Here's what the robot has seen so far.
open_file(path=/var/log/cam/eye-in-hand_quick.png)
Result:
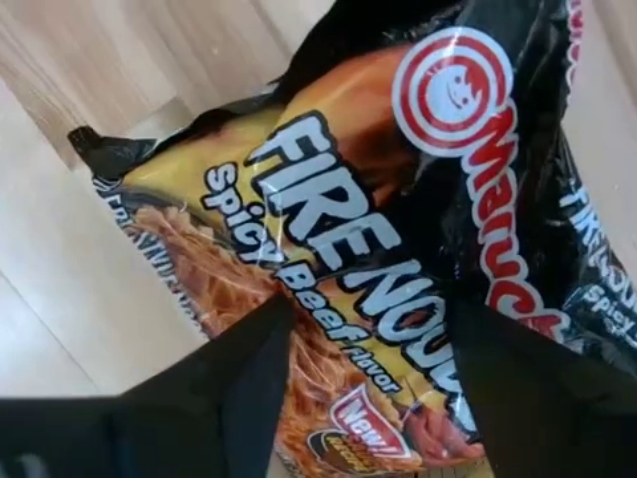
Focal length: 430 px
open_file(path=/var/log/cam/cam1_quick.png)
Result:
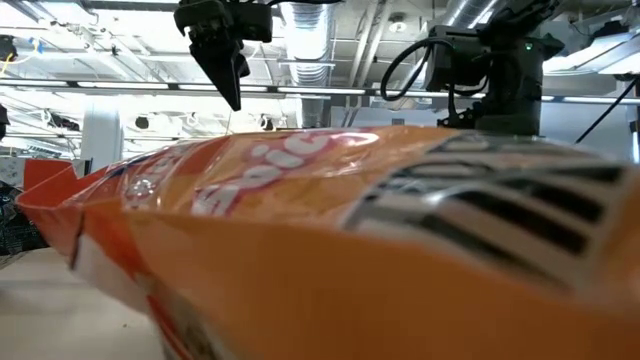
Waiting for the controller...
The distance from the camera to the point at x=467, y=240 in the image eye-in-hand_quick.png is 9 centimetres.
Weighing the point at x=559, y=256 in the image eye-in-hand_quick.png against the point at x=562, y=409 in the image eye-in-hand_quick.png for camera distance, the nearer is the point at x=562, y=409 in the image eye-in-hand_quick.png.
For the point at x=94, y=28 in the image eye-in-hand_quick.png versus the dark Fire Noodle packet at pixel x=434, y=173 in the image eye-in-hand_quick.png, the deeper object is the point at x=94, y=28 in the image eye-in-hand_quick.png.
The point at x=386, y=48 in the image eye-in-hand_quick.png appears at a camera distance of 8 centimetres.
